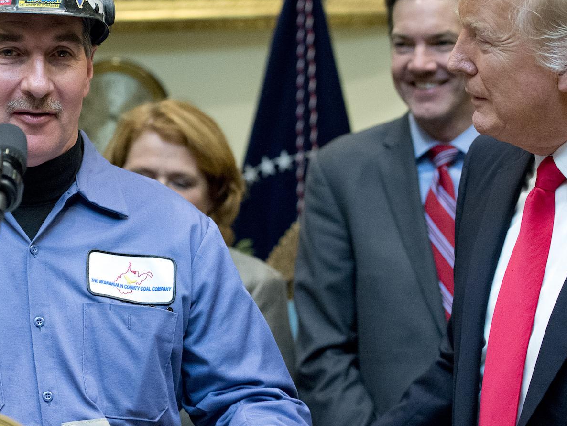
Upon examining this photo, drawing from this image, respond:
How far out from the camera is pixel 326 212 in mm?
3029

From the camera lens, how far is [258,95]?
5346 mm

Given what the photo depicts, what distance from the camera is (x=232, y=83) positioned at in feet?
17.9

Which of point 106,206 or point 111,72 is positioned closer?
point 106,206

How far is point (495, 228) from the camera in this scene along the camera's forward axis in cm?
213

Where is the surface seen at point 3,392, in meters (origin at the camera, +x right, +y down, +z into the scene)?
(-0.41, 0.27, 1.64)

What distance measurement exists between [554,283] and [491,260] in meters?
0.17

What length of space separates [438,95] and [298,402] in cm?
153

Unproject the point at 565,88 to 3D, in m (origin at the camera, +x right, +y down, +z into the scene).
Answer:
(0.49, -0.22, 1.99)

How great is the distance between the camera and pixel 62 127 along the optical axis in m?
1.80

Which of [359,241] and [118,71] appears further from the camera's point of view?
[118,71]

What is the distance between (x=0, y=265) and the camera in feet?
5.60

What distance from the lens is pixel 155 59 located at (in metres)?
5.42

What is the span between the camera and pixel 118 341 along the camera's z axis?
1.70 metres

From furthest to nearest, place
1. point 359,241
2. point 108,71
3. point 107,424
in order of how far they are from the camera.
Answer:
point 108,71 → point 359,241 → point 107,424

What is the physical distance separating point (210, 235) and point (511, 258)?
1.88 ft

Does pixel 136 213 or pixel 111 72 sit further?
pixel 111 72

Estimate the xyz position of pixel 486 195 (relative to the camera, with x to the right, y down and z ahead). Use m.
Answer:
(0.40, -0.04, 2.24)

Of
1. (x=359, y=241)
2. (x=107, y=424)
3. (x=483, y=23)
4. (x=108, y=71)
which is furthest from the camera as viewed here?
(x=108, y=71)

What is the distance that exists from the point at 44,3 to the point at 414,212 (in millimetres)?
1461

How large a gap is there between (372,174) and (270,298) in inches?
17.6

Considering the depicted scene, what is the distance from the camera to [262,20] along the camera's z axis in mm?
5373

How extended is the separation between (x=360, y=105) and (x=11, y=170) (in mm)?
4219
